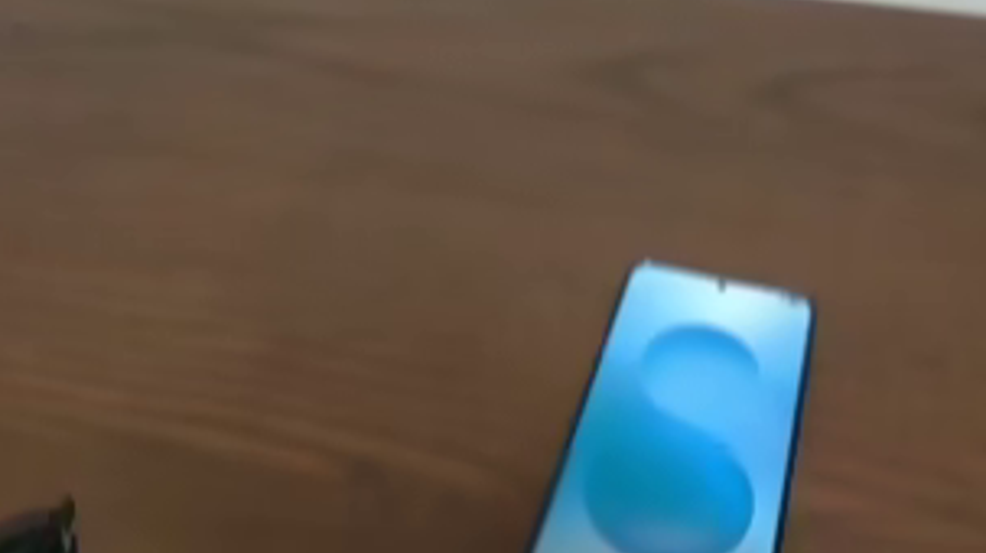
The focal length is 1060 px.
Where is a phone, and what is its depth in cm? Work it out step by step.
Position in the image: (655, 548)
Opposite edges: (572, 436), (786, 492)
Span in pixels = √((786 − 572)² + (492 − 436)²) = 221 px
Physical span ≈ 7.3 cm
Distance = focal length × physical span / span in pixels = 1060 × 7.3 / 221 = 35.0 cm
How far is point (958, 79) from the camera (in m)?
0.551
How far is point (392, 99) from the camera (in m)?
0.508
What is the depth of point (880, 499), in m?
0.358
